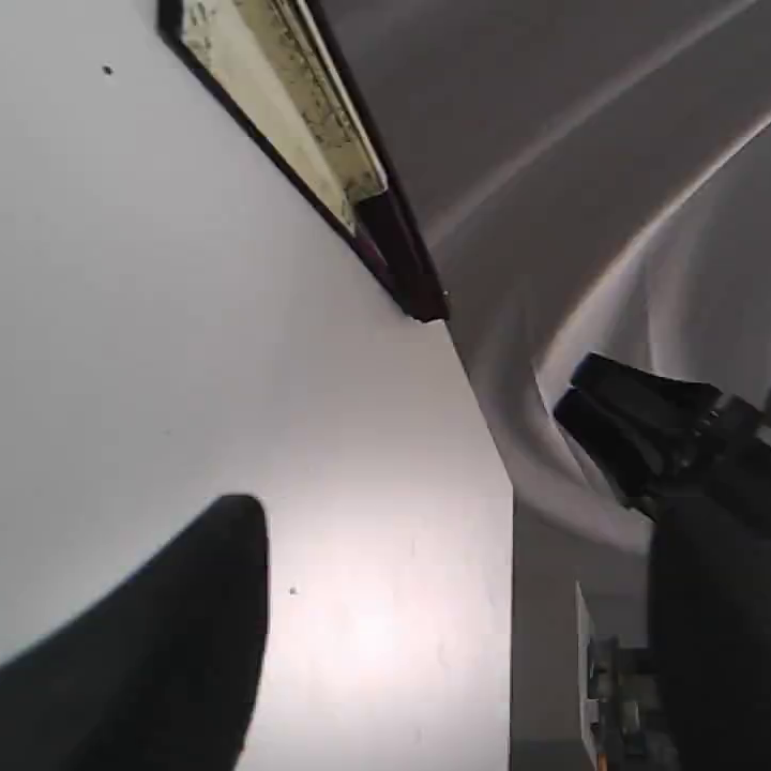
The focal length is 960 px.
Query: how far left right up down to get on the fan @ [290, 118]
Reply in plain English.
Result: Shift 7.8 cm to the left and 0.4 cm up.
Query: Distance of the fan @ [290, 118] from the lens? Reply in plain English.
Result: I'd say 48.2 cm.
